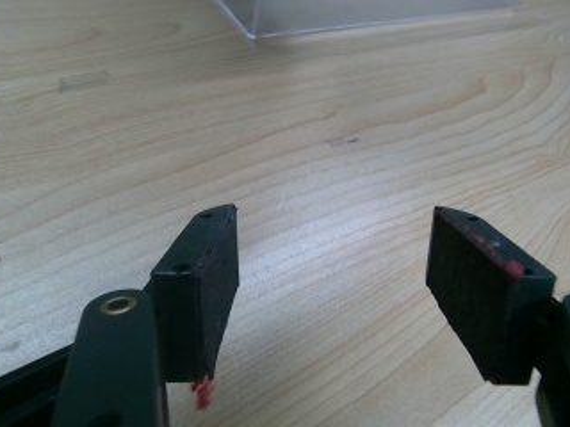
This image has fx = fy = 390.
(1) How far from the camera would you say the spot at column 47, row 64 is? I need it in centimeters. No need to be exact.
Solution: approx. 18 cm
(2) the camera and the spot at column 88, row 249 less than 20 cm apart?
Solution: yes
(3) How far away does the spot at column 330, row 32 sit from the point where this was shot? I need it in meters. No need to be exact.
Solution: approx. 0.26 m
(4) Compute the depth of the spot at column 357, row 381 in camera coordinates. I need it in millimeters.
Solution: approx. 129 mm
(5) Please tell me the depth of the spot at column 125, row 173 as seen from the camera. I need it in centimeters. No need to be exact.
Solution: approx. 16 cm
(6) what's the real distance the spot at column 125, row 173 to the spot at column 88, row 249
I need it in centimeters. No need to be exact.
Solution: approx. 4 cm
